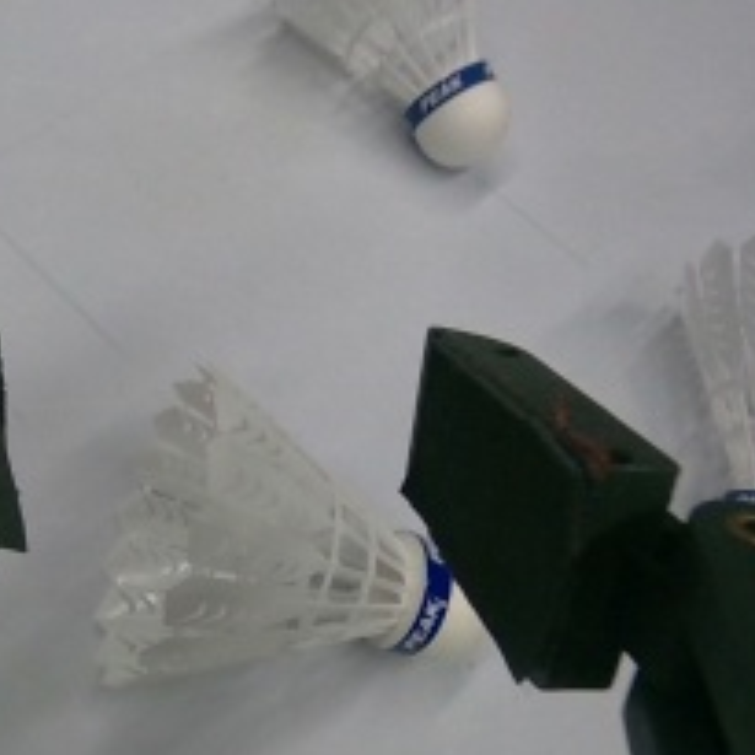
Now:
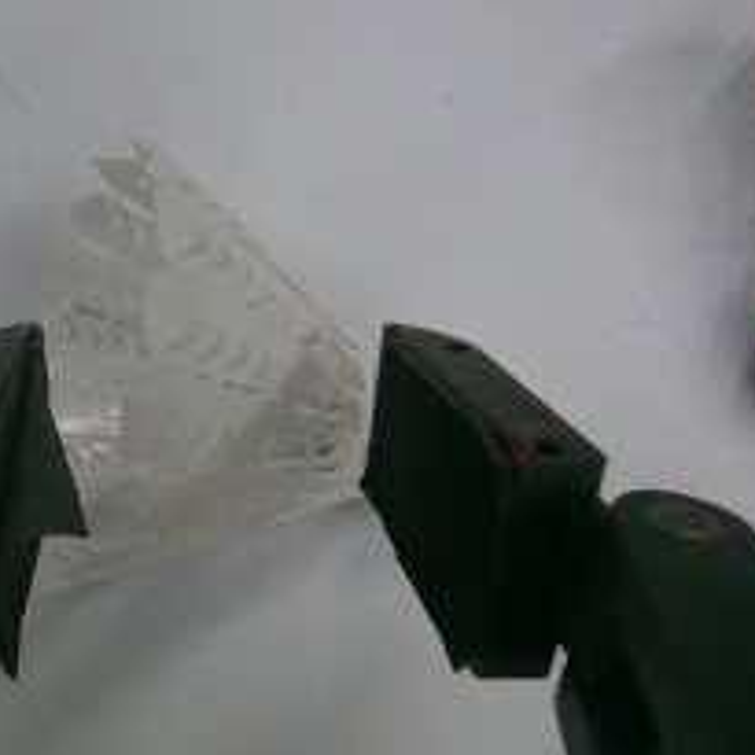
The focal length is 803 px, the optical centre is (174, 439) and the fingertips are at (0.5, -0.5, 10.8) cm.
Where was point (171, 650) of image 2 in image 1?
out of view
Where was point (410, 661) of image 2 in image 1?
out of view
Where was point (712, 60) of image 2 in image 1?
[643, 320]
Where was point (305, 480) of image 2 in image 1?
[333, 617]
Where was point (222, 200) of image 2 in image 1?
[261, 404]
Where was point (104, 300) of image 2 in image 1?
[176, 486]
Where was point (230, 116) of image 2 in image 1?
[273, 356]
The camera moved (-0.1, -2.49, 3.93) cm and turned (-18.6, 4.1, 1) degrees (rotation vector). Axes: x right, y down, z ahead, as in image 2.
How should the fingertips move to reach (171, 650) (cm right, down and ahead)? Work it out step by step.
Same point in image 1: out of view, so can't triangulate
Estimated depth ~ 14.3 cm
Right of the camera = (x - centre x) * depth / focal length = (171 - 174) * 14.3 / 803 = -0.1 cm
Down from the camera = (y - centre y) * depth / focal length = (650 - 439) * 14.3 / 803 = 3.8 cm
Offset = (right, down, depth) - fingertips = (-0.1, 3.8, 14.3) - (0.5, -0.5, 10.8) = (-0.6, 4.3, 3.5) cm
Is that point where the fingertips would close? no
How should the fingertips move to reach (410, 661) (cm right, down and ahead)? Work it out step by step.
Same point in image 1: out of view, so can't triangulate
Estimated depth ~ 14.9 cm
Right of the camera = (x - centre x) * depth / focal length = (410 - 174) * 14.9 / 803 = 4.4 cm
Down from the camera = (y - centre y) * depth / focal length = (661 - 439) * 14.9 / 803 = 4.1 cm
Offset = (right, down, depth) - fingertips = (4.4, 4.1, 14.9) - (0.5, -0.5, 10.8) = (3.9, 4.6, 4.1) cm
Is that point where the fingertips would close? no
